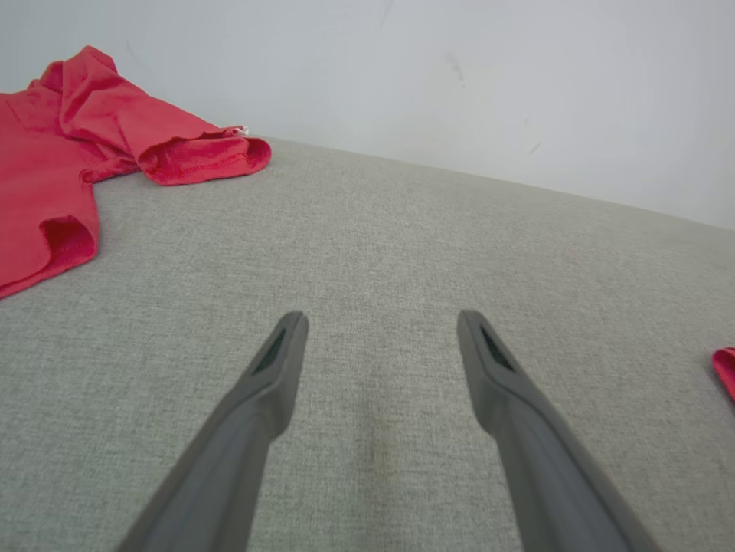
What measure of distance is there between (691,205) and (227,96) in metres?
0.80

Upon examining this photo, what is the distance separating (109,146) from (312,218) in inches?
6.05

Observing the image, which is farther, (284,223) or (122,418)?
(284,223)

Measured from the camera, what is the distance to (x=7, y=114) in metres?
0.28

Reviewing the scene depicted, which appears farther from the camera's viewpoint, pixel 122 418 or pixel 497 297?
pixel 497 297

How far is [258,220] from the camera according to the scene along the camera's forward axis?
243 mm

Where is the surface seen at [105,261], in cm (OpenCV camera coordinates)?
(-13.6, -0.7, 19.4)

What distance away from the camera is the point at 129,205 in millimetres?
235

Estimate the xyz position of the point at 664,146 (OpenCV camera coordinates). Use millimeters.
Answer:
(479, -210, 590)

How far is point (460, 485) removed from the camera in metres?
0.14

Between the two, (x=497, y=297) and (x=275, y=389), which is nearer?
(x=275, y=389)

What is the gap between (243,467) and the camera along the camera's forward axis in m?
0.07

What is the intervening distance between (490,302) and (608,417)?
0.08 meters

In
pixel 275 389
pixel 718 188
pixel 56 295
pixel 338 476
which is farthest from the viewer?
pixel 718 188

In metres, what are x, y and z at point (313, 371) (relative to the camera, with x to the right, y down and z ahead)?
(-0.024, 0.042, 0.164)

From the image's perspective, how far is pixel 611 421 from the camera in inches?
6.77

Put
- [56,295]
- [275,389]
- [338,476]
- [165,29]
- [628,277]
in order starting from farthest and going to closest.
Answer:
1. [165,29]
2. [628,277]
3. [56,295]
4. [338,476]
5. [275,389]

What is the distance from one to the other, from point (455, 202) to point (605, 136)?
16.64 inches

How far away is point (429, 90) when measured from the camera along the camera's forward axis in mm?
537

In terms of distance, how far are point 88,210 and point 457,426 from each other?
229mm

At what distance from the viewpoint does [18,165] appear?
0.24 metres

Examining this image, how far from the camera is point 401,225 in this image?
0.880 feet

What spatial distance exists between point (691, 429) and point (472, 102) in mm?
496
